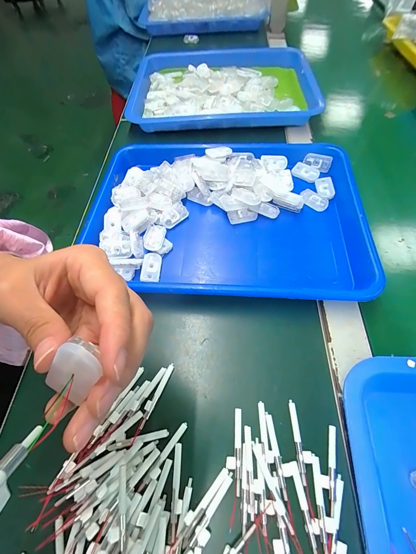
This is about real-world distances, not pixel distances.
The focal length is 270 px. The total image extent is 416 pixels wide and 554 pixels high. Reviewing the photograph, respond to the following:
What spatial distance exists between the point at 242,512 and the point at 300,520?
4.2 cm

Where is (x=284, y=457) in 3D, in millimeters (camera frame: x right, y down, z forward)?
(62, 146, 214)

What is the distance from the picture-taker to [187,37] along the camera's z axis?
66.3 centimetres

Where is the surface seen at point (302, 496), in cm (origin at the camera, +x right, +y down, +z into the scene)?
(7.1, 16.6, 20.1)

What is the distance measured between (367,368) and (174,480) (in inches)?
7.11

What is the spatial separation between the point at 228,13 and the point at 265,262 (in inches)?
28.74

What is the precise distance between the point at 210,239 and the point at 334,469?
0.823 ft

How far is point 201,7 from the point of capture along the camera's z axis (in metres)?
0.685

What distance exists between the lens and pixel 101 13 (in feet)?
2.961

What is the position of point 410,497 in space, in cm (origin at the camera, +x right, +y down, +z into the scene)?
(15.0, 16.4, 19.7)

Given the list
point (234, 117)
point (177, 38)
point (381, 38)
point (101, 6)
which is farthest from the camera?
point (101, 6)

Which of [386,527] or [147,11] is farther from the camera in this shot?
[147,11]

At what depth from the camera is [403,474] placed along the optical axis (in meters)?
0.202

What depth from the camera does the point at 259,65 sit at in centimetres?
56.7

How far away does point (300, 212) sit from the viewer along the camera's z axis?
1.134 feet

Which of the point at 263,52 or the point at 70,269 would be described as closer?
the point at 70,269

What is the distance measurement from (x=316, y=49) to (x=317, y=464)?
2067mm

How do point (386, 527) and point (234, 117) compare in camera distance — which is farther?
point (234, 117)

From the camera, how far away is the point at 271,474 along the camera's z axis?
208 mm

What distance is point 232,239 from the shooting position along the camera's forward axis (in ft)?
1.078

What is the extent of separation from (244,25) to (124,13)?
471 millimetres

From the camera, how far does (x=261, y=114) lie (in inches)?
16.69

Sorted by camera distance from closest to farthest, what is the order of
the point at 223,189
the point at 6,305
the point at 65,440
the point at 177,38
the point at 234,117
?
the point at 65,440
the point at 6,305
the point at 223,189
the point at 234,117
the point at 177,38
